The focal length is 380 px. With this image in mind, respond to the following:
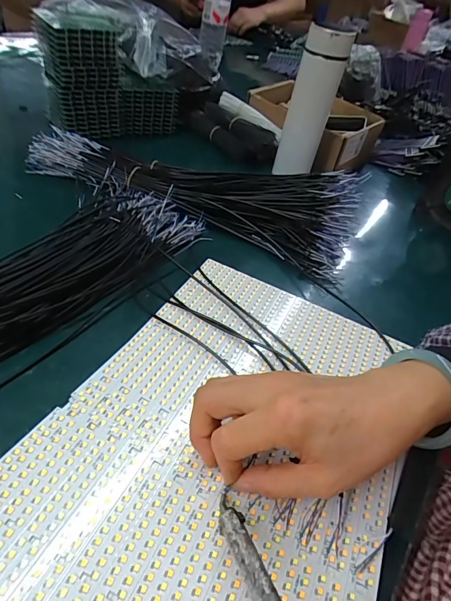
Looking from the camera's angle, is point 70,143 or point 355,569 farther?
point 70,143

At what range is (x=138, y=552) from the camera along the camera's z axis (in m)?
0.222

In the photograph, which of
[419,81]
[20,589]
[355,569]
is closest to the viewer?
[20,589]

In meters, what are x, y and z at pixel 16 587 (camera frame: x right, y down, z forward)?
(-0.110, 0.151, 0.201)

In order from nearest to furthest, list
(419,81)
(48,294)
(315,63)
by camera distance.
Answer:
(48,294)
(315,63)
(419,81)

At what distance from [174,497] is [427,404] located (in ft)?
0.558

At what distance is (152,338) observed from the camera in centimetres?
34.1

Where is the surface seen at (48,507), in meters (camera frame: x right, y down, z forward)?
(-0.106, 0.124, 0.229)

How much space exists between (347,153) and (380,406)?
57.1 centimetres

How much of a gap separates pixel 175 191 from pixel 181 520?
0.411m

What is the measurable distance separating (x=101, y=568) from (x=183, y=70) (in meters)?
0.742

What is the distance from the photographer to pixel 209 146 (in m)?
0.743

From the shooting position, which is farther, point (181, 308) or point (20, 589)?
point (181, 308)

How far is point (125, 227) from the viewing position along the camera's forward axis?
44.1 centimetres

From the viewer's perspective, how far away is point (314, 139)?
2.271 feet

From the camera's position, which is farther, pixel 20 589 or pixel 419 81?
pixel 419 81

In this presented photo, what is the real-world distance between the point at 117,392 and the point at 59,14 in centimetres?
64.4

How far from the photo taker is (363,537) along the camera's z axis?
0.249 m

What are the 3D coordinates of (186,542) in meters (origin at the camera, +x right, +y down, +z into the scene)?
(-0.023, 0.145, 0.229)

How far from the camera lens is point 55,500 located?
23.3cm

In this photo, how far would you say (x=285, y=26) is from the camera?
6.573 feet

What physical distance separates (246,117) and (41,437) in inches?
26.33

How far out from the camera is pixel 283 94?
781 mm
